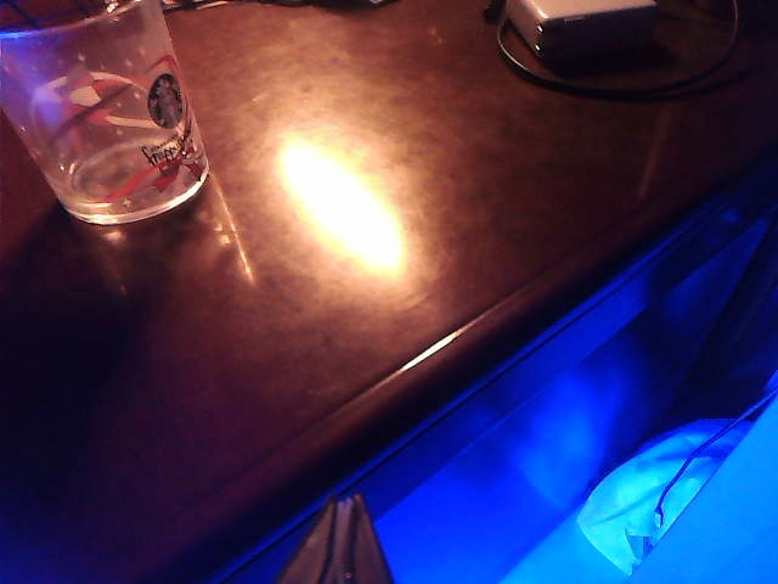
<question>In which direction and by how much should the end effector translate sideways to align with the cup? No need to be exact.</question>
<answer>5 inches left, more or less.</answer>
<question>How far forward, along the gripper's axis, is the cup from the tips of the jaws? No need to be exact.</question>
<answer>The cup: 7 inches.</answer>
